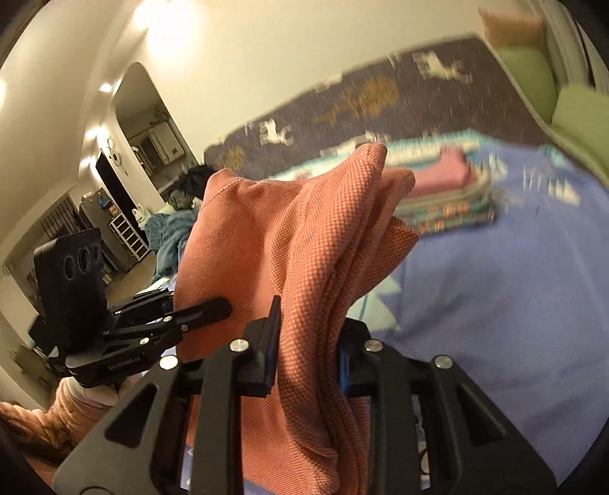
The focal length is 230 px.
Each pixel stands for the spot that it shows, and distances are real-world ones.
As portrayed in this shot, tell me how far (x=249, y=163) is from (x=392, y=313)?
1.31 m

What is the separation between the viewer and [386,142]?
2.604 ft

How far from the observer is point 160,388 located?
5.2 cm

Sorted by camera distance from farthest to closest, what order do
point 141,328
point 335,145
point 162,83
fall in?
point 162,83 > point 335,145 > point 141,328

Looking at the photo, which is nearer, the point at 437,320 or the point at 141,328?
the point at 141,328

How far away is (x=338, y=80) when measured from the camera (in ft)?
3.27

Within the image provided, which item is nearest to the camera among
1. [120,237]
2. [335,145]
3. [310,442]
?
[310,442]

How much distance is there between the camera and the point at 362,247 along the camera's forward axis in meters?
0.10

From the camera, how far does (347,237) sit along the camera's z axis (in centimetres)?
9.1

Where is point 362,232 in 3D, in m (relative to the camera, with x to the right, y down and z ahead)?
(0.024, -0.004, 0.097)

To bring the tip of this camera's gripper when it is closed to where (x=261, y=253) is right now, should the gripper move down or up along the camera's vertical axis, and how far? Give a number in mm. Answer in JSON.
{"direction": "up", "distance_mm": 28}

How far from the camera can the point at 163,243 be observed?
1.02 metres

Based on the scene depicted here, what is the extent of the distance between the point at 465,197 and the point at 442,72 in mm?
902

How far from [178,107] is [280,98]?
1055 millimetres

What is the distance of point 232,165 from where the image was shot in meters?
1.41

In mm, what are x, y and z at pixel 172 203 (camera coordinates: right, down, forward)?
(-873, -252, 1357)

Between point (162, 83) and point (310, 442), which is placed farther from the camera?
point (162, 83)

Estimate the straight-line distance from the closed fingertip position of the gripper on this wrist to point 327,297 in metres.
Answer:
0.04

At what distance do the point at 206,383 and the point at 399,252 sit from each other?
9.7cm

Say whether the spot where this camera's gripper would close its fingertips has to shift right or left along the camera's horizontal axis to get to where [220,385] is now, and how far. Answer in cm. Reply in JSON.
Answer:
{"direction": "left", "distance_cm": 2.7}

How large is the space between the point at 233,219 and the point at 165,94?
2247 millimetres

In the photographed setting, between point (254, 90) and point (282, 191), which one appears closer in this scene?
point (282, 191)

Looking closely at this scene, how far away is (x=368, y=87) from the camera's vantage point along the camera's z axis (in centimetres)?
91.2

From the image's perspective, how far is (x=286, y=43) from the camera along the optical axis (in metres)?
1.02

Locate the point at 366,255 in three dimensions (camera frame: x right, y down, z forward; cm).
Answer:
(2.6, 0.6, 9.6)

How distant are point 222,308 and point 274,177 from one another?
981 mm

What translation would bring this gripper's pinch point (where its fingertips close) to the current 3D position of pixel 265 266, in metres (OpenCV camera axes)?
(-0.030, -0.019, 0.039)
